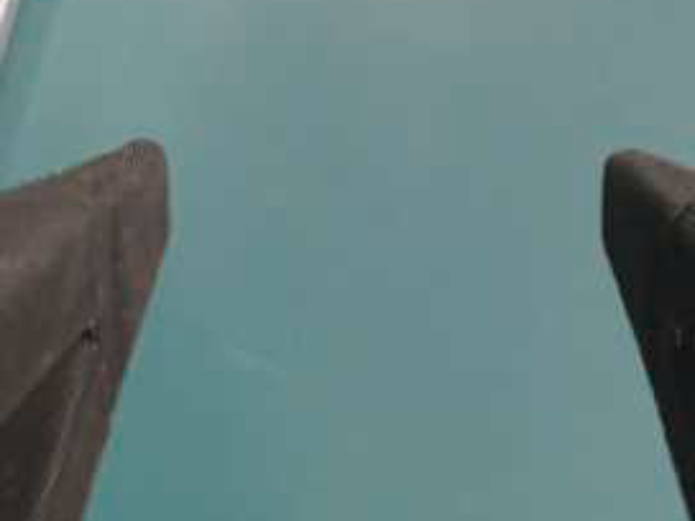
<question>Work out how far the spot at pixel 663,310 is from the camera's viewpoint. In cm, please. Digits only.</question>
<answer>14.3</answer>
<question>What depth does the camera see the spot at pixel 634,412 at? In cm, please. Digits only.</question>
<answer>28.4</answer>
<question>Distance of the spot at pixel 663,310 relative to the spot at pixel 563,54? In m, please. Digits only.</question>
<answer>0.170</answer>
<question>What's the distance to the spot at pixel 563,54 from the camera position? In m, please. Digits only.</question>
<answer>0.307</answer>
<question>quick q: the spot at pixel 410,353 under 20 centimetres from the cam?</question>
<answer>no</answer>
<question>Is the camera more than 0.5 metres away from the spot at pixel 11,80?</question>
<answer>no</answer>
